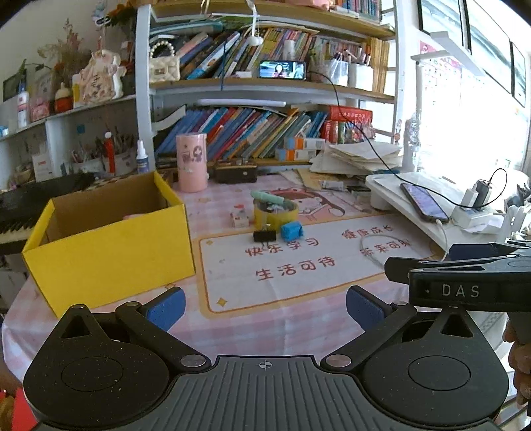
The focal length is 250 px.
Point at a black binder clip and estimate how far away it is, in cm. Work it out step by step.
Pixel: (264, 235)
Opposite edges: (257, 242), (273, 230)
Span in the image = √((273 - 257)² + (242 - 230)²) = 20 px
Actual span ≈ 3.6 cm
Distance = focal length · actual span / span in the image = 250 · 3.6 / 20 = 45.0 cm
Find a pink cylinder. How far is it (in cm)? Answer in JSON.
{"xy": [192, 162], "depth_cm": 62.4}
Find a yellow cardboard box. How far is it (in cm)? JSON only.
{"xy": [109, 252], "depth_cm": 26.4}
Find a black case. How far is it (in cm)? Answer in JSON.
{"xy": [235, 172], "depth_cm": 71.7}
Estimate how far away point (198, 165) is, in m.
0.636
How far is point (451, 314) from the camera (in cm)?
7.3
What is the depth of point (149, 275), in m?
0.312
